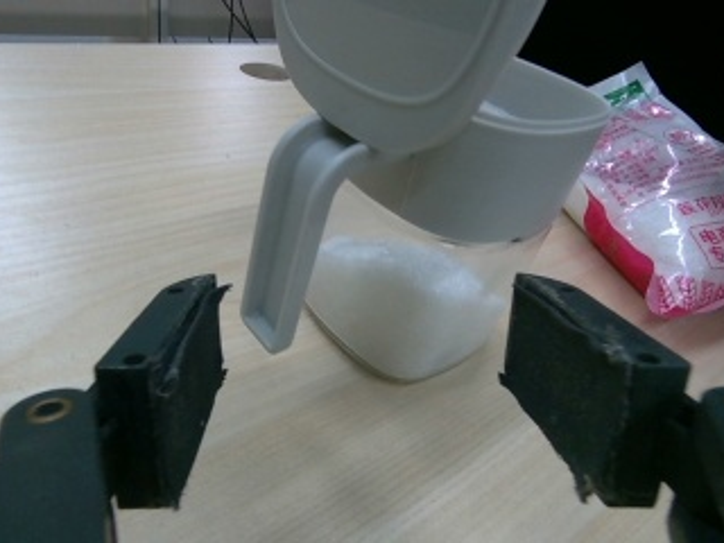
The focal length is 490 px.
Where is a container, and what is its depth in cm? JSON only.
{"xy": [435, 306], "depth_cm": 16.4}
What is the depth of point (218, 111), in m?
0.360
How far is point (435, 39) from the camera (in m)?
0.098
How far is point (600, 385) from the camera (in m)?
0.073
